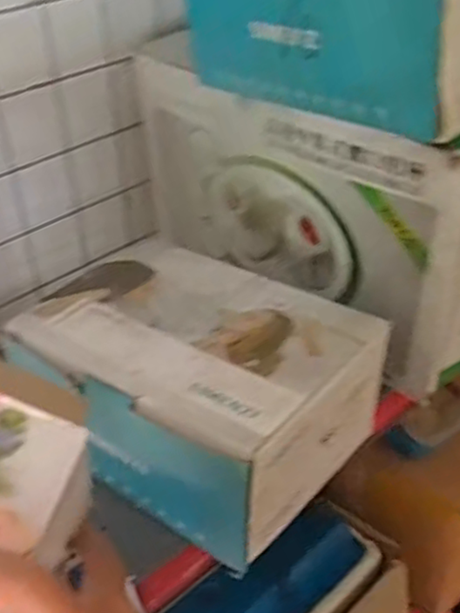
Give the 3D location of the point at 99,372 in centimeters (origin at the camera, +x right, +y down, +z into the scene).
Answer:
(-7.6, 3.9, 38.4)

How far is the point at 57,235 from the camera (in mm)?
613

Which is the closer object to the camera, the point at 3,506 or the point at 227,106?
the point at 3,506

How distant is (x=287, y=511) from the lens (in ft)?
1.313

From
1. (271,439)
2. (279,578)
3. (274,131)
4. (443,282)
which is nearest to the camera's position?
(271,439)

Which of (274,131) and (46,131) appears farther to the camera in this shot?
(46,131)

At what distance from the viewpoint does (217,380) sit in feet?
1.241

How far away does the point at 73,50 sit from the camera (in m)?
0.561

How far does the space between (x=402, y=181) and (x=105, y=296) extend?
8.09 inches

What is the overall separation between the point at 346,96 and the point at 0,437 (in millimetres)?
273

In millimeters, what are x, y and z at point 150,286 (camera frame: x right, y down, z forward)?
(-56, -13, 466)

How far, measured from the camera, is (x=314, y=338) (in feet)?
1.348

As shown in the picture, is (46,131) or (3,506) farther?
(46,131)

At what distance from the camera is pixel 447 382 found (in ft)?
2.585

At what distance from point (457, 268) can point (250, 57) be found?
0.189 metres

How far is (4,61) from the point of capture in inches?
20.60

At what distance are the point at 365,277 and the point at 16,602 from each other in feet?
1.124

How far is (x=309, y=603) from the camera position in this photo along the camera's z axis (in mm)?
679

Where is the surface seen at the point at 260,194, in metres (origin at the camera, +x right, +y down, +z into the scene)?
(0.024, -0.086, 0.543)

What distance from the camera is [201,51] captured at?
49.4 cm

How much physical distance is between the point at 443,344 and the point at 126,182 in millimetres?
340

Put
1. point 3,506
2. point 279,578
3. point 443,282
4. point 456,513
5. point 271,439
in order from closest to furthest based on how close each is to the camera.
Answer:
point 3,506 < point 271,439 < point 443,282 < point 279,578 < point 456,513

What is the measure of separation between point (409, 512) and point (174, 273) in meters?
0.486
